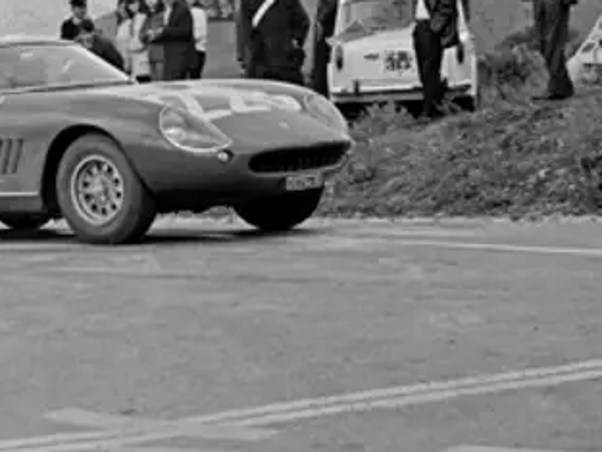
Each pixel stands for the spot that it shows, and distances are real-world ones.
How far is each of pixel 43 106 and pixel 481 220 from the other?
3308 mm

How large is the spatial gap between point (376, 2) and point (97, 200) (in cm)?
1132

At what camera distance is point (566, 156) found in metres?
16.0

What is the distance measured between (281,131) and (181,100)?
2.22 ft

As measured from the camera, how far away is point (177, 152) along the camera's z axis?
12877mm

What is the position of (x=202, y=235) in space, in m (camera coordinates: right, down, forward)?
(-0.66, 0.06, 14.04)

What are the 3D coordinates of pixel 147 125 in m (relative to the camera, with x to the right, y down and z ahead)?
(-0.95, -0.62, 13.01)

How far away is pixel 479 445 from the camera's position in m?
6.82

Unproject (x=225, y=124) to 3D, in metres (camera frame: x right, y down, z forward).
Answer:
(-0.47, -0.64, 13.15)

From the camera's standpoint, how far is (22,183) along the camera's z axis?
13.8m

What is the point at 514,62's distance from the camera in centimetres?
2729

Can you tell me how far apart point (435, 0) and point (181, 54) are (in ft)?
13.1

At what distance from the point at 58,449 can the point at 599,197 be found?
862 cm

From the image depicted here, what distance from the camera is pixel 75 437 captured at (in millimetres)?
7257

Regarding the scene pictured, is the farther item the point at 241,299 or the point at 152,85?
the point at 152,85

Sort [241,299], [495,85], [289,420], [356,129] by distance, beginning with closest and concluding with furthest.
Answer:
[289,420] → [241,299] → [356,129] → [495,85]

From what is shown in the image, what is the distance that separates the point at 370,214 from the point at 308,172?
316cm

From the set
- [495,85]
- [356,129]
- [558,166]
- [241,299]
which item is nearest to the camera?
[241,299]

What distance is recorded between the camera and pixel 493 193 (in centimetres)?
1591

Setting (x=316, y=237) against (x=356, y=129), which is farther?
(x=356, y=129)

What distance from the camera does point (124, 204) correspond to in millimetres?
13187

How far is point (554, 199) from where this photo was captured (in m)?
15.5

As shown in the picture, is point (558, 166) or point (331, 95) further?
point (331, 95)
